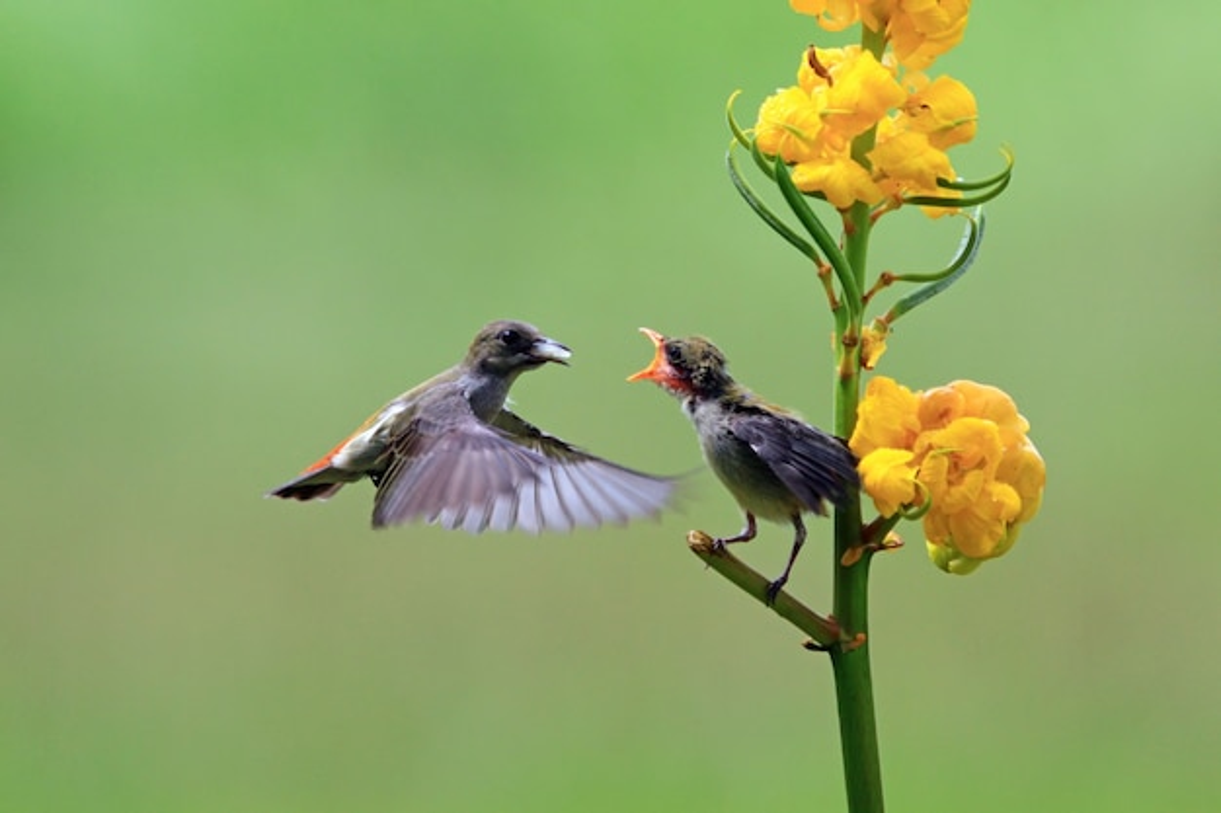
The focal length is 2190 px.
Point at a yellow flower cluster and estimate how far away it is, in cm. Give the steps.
Pixel: (950, 466)
Edge pixels: (866, 388), (1019, 529)
Size in the image = √((1019 - 866)² + (529 - 388)²) = 208 px
Actual size ≈ 5.2 cm
Depth = focal length · actual size / size in the image = 2190 · 5.2 / 208 = 54.8 cm
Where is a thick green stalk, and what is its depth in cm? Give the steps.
Pixel: (843, 544)
Edge pixels: (855, 808), (866, 30)
Size in the image = √((866 - 855)² + (808 - 30)²) = 778 px
Actual size ≈ 19.7 cm
Depth = focal length · actual size / size in the image = 2190 · 19.7 / 778 = 55.5 cm
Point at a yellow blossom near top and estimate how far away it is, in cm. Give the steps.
Pixel: (857, 112)
Edge pixels: (759, 116), (972, 137)
Size in the image = √((972 - 759)² + (137 - 116)²) = 214 px
Actual size ≈ 5.3 cm
Depth = focal length · actual size / size in the image = 2190 · 5.3 / 214 = 54.2 cm
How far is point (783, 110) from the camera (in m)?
0.55
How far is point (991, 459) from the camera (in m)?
0.55
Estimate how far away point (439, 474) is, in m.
0.64
